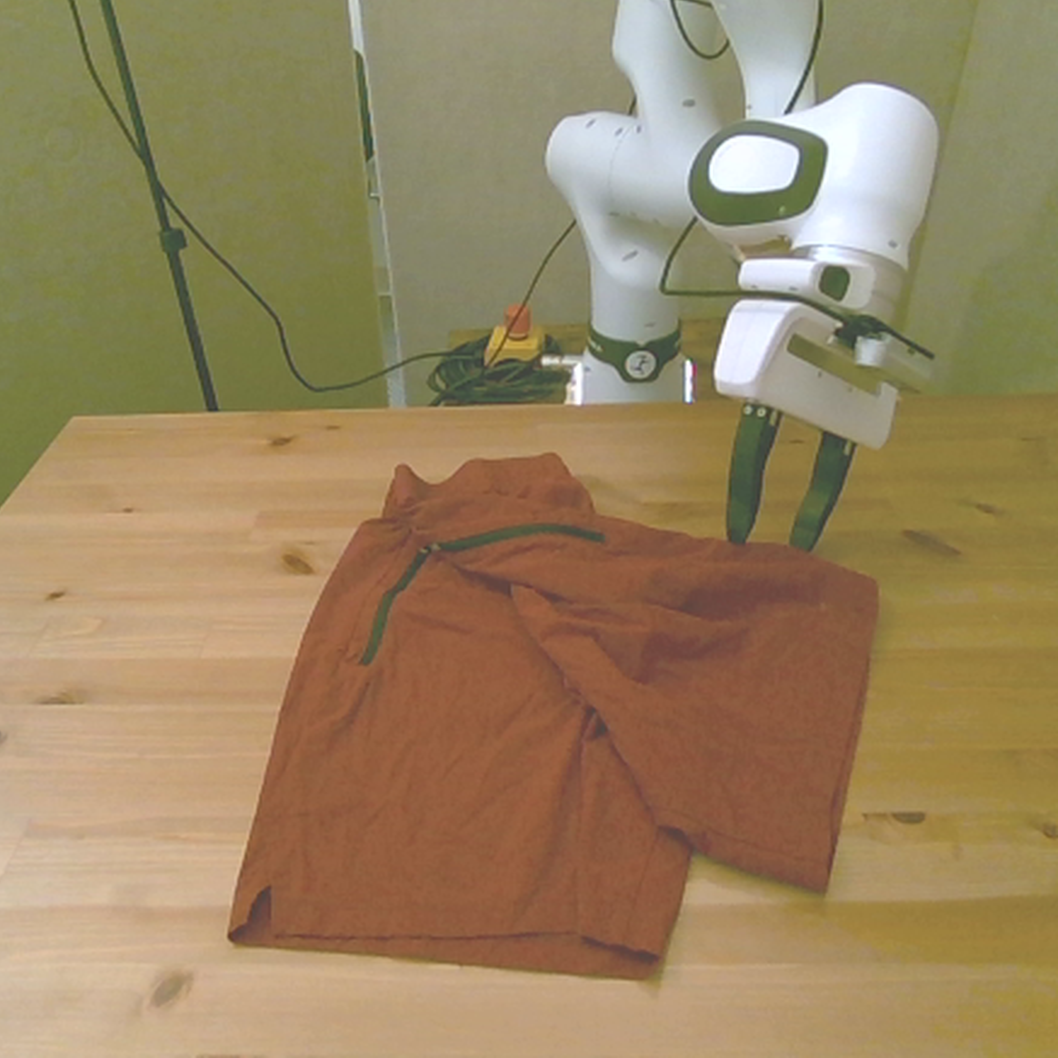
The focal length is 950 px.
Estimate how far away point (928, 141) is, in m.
0.677
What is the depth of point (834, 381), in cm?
70.3
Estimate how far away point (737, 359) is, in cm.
65.5
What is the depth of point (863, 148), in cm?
67.9
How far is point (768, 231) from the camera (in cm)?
72.3
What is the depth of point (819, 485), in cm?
74.5
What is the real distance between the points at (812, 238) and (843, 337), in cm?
7.7
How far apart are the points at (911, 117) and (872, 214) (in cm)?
7.3
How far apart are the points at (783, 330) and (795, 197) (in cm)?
11.2
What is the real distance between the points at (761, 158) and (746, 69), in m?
0.176
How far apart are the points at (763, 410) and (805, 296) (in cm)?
8.3
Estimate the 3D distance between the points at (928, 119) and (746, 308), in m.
0.193
